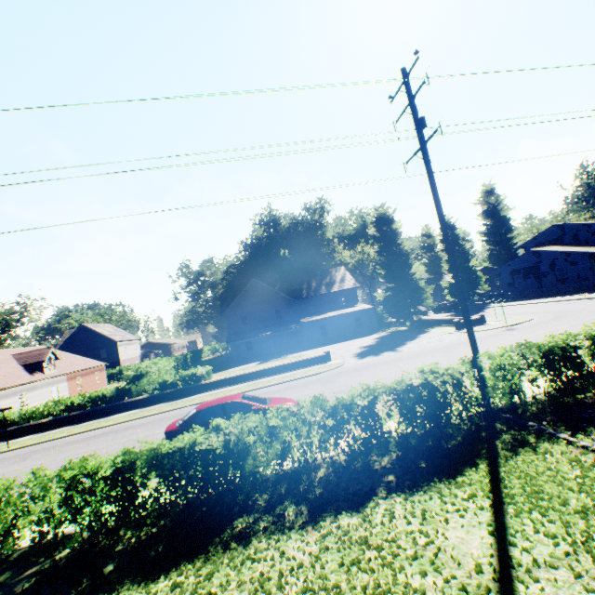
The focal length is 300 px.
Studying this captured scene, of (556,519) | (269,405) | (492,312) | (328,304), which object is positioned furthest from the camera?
(328,304)

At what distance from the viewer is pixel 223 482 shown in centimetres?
684

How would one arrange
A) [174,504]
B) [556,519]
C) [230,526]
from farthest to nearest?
[174,504] > [230,526] > [556,519]

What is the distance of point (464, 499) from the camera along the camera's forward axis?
18.4ft

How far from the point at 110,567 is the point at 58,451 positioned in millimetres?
12766

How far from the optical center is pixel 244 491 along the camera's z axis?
6.94m

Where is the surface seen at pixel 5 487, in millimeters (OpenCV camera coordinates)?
(-6384, 4151, 6496)

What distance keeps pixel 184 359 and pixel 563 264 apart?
180 feet

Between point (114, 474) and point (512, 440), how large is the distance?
9.42 metres

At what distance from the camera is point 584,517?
4652mm

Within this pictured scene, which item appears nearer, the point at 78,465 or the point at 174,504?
the point at 174,504

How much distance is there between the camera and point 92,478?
21.7 feet

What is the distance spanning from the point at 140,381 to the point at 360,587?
22.6m

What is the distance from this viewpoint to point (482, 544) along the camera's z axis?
4.61 meters

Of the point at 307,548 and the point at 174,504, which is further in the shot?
the point at 174,504

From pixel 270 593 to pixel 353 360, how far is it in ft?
61.2

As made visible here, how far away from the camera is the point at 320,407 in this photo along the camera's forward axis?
7.46 m

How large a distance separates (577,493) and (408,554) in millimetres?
3176

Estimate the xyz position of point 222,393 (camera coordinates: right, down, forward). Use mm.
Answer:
(-5110, 6570, 20312)

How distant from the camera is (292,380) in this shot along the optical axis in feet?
66.1

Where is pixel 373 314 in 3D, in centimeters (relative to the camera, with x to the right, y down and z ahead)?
(1041, 236, 4088)

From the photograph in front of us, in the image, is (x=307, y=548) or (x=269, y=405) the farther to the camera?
(x=269, y=405)

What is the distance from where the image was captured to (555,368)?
27.6 feet
